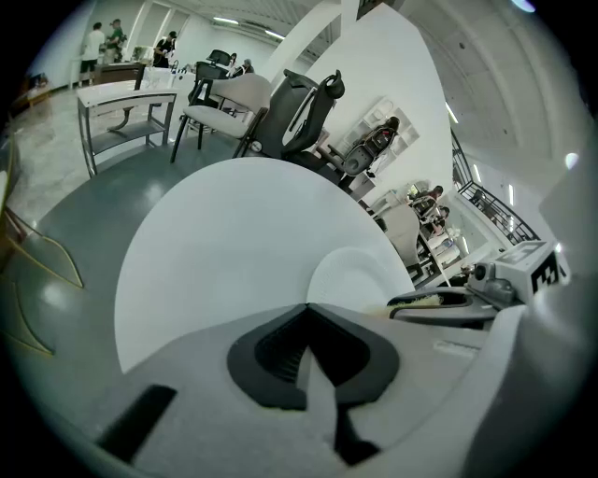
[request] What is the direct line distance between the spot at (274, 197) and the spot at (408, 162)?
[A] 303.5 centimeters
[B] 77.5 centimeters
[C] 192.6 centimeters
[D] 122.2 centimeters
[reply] A
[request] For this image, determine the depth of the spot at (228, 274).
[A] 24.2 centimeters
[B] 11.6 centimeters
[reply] B
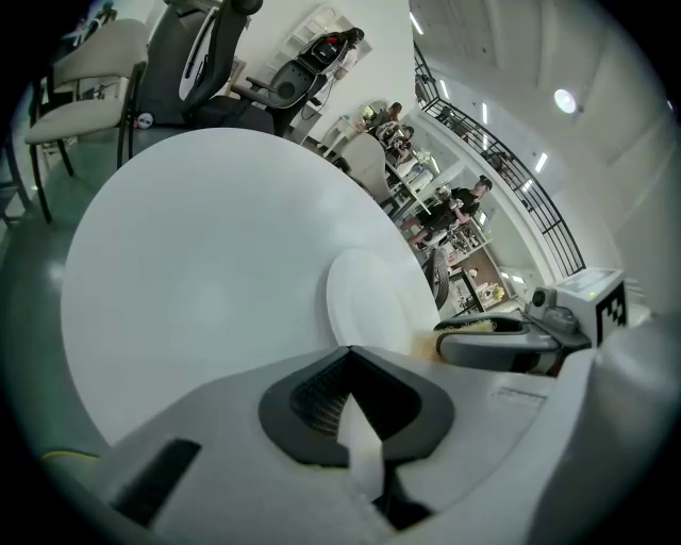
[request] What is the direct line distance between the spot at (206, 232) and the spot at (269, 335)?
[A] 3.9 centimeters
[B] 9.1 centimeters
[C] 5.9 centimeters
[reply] B
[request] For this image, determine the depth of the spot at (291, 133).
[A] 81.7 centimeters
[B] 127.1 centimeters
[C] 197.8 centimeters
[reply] C
